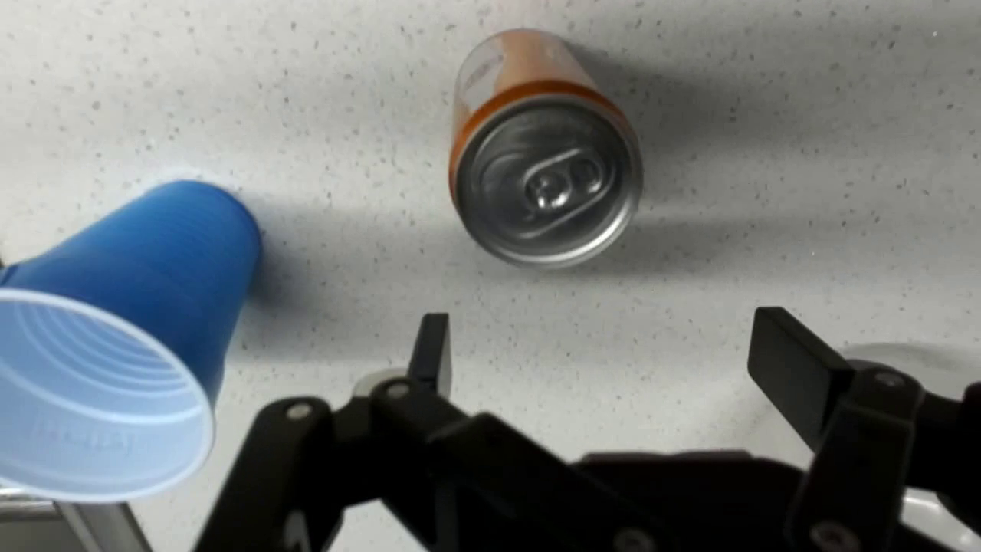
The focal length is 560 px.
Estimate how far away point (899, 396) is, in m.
0.108
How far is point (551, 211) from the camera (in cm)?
16.3
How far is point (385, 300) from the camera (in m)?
0.301
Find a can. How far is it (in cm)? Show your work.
Pixel: (546, 173)
Endpoints: (451, 148), (638, 148)
Size in pixels = 638 - 451 = 187 px
Physical size ~ 5.3 cm
Distance from the camera = focal length * physical size / size in pixels = 560 * 5.3 / 187 = 15.9 cm
